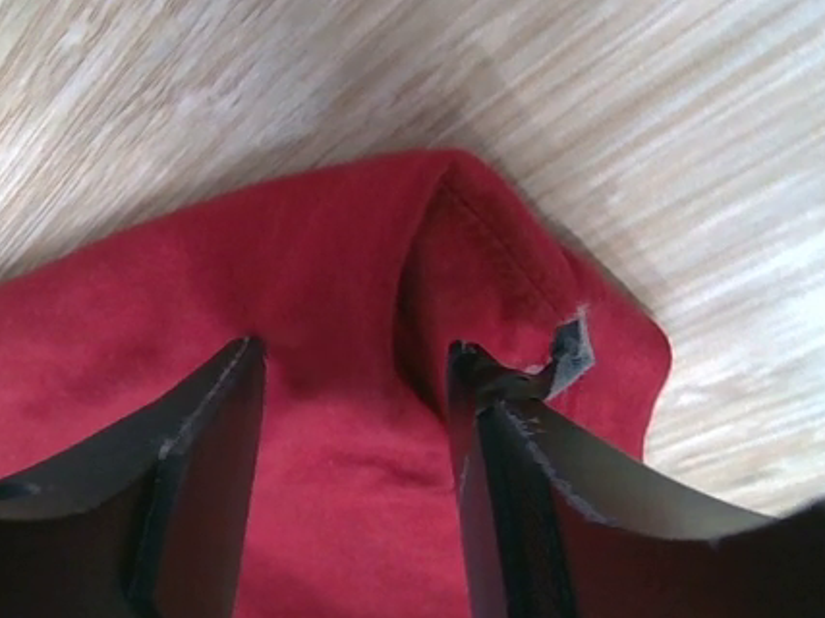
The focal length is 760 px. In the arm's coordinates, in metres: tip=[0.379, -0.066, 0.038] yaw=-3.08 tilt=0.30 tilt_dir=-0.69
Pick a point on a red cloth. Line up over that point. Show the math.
Red cloth: pixel (366, 265)
Going straight down, the gripper lands at: (359, 333)
Gap right in the image ~ 0.000 m
Gap up in the image ~ 0.015 m
Image right, in the arm's axes = (cos(yaw), sin(yaw)) = (cos(-3.08), sin(-3.08)) = (-0.998, -0.062)
Image up, in the arm's axes = (-sin(yaw), cos(yaw)) = (0.062, -0.998)
Move = gap right * image right + gap up * image up = 0.000 * (-0.998, -0.062) + 0.015 * (0.062, -0.998) = (0.001, -0.015) m
Target = tip + move = (0.379, -0.066) + (0.001, -0.015) = (0.380, -0.081) m
Length of the move = sqrt(0.001**2 + (-0.015)**2) = 0.015 m
Lined up before the move (within 0.02 m)? 0.015 < 0.02, so yes
